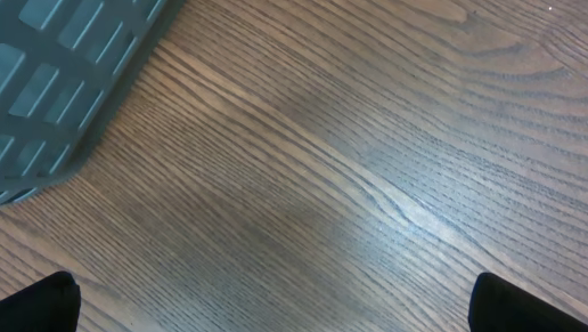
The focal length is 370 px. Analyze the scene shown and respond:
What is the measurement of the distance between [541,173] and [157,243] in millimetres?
252

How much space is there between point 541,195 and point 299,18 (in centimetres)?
19.3

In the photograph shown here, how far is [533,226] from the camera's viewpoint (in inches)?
9.39

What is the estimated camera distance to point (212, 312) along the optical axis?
0.24m

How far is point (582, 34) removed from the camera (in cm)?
24.7

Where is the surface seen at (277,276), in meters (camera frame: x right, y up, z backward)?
(-0.011, -0.072, -0.241)

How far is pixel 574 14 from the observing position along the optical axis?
0.815 feet

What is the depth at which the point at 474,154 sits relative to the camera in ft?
0.80

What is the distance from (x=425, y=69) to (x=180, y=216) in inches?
7.48

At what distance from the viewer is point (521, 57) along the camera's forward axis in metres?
0.25

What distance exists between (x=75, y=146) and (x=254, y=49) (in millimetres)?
130

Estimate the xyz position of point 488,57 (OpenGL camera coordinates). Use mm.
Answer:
(126, 71, -248)

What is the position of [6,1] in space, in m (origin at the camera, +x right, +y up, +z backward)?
(-0.096, 0.055, -0.116)

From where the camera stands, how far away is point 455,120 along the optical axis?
24.5 cm

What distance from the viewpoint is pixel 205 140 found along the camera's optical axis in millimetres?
249

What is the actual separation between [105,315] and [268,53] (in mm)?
210

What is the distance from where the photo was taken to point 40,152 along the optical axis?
7.09 inches

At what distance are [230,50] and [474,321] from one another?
0.22 metres
